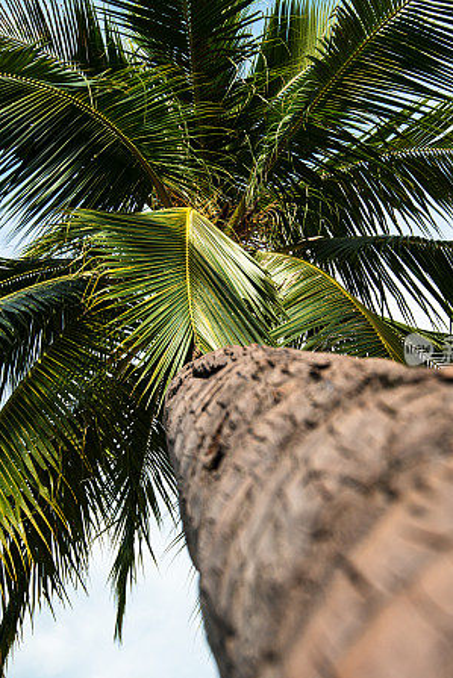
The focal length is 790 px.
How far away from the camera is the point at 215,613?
101 cm

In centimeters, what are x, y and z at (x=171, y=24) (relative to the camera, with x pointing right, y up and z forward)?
(-39, 227, 575)

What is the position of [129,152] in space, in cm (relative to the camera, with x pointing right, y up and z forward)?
(-62, 119, 507)

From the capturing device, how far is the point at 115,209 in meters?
5.51

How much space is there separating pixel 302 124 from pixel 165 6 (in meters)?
1.32

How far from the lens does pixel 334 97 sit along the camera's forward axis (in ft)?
18.0

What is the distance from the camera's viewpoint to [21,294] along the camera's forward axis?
4.99 meters

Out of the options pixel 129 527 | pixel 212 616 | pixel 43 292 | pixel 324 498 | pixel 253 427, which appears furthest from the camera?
pixel 129 527

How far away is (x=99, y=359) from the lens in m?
4.79

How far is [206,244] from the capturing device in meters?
3.57

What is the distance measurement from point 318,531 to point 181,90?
5089mm

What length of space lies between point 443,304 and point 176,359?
10.2 feet

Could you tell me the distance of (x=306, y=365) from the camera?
135cm

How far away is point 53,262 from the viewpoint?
5.58 m

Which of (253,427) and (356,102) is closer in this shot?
(253,427)

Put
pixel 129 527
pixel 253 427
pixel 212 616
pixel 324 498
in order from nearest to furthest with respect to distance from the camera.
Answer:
pixel 324 498 < pixel 212 616 < pixel 253 427 < pixel 129 527

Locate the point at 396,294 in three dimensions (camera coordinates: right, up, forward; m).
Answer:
(1.26, 0.33, 5.87)

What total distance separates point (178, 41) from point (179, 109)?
96 centimetres

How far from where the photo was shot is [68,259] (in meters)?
5.68

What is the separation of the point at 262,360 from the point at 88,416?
3474mm

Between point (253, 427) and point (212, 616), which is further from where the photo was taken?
point (253, 427)

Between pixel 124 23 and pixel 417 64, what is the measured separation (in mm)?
2139
